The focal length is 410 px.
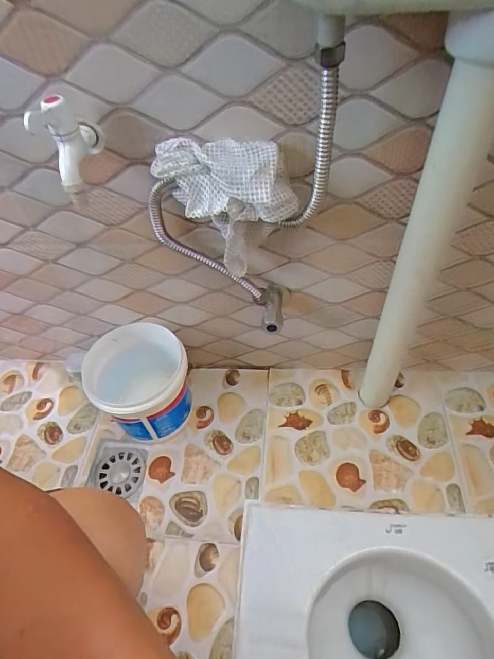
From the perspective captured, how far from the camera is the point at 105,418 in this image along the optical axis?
720 millimetres

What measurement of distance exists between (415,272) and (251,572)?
1.494 ft

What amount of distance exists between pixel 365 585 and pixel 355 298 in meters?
0.471

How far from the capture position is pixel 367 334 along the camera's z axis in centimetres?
67.6

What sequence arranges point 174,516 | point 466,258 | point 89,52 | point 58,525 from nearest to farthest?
point 58,525
point 89,52
point 466,258
point 174,516

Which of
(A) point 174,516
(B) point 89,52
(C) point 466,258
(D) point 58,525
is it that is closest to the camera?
(D) point 58,525

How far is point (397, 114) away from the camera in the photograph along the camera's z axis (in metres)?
0.438

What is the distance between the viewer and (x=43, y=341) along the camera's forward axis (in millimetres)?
776

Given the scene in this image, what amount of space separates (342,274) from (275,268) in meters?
0.096

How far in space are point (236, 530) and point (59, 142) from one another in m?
0.546

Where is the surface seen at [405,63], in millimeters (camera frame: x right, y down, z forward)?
(147, -247, 381)

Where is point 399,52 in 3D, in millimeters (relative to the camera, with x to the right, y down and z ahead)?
(136, -247, 365)

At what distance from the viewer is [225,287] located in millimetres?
619

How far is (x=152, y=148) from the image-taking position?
46.1 cm

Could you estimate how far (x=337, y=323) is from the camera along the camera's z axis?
0.661 m

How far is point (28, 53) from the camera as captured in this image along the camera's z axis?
0.420 meters

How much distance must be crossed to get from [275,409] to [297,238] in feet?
1.037

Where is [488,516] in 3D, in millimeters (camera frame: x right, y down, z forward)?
(344, 267, 585)

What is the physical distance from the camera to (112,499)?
1.200ft

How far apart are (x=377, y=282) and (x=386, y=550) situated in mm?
377

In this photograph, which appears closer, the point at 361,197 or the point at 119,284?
the point at 361,197

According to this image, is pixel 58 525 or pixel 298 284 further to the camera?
pixel 298 284

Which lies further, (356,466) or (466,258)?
(356,466)
